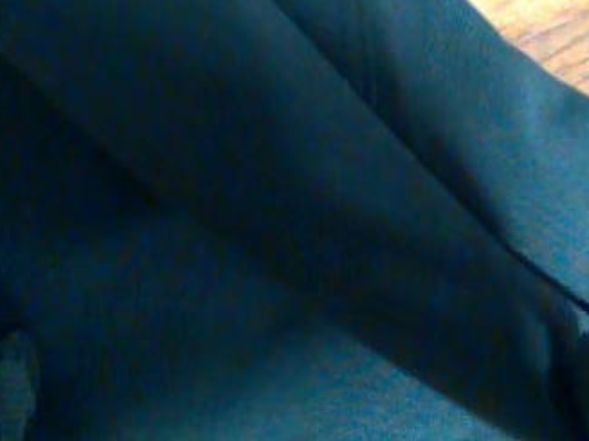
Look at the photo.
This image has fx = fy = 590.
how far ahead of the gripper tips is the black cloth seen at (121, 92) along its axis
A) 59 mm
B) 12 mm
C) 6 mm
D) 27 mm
D) 27 mm
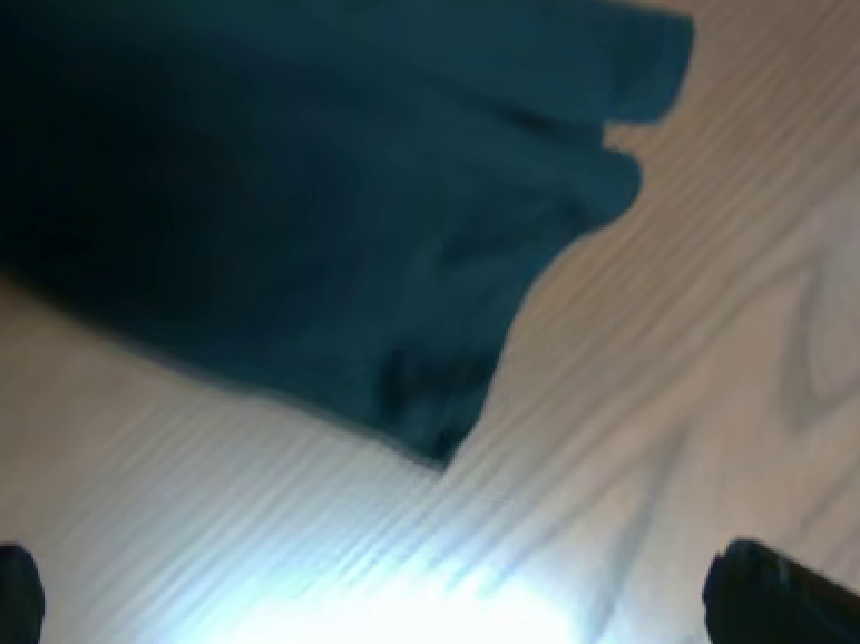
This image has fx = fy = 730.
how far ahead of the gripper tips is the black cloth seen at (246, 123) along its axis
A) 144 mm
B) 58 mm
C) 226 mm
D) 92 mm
A) 144 mm
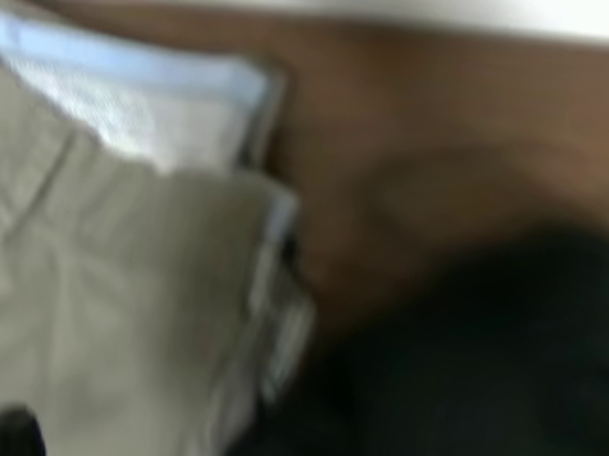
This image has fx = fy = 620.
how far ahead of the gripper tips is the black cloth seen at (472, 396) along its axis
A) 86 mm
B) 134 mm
B) 134 mm
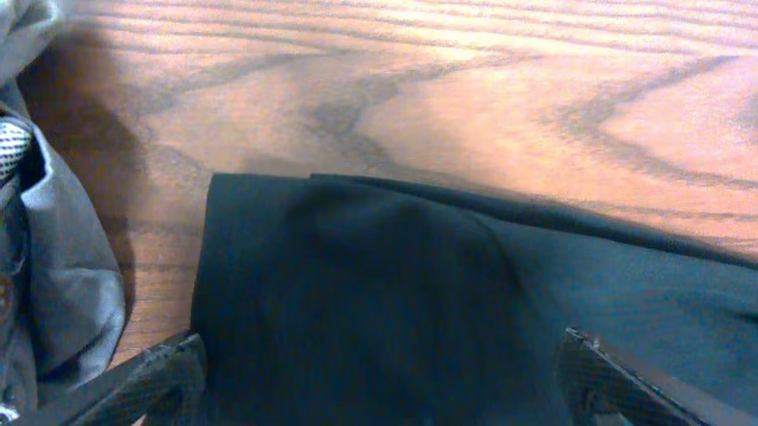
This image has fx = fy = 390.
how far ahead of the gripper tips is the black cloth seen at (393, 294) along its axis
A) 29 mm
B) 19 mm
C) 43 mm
C) 43 mm
